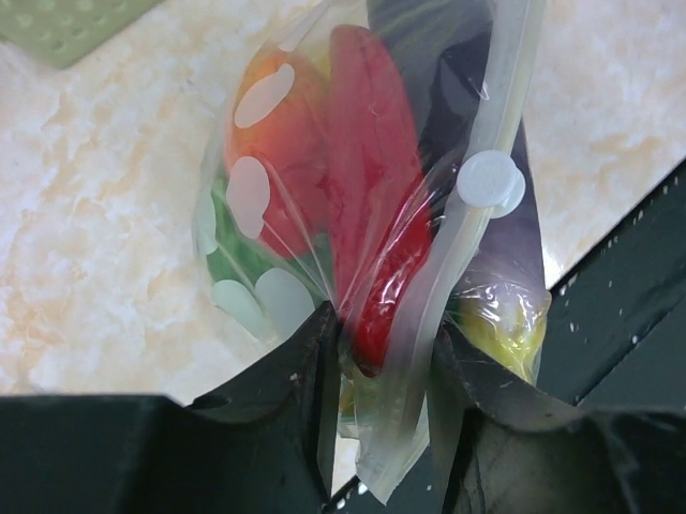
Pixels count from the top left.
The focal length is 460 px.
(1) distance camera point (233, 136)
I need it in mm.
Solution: 170 millimetres
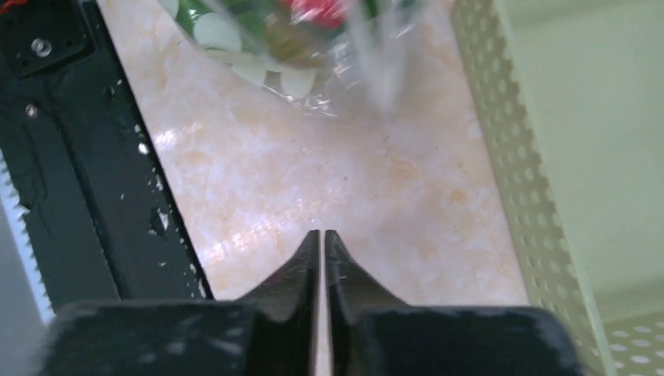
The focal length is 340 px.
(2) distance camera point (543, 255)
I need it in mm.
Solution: 216 millimetres
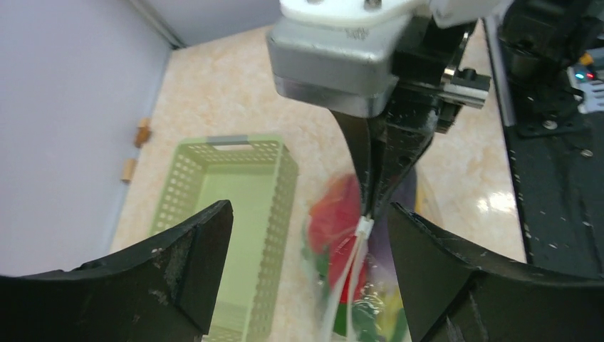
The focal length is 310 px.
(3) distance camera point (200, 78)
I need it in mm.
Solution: 717 millimetres
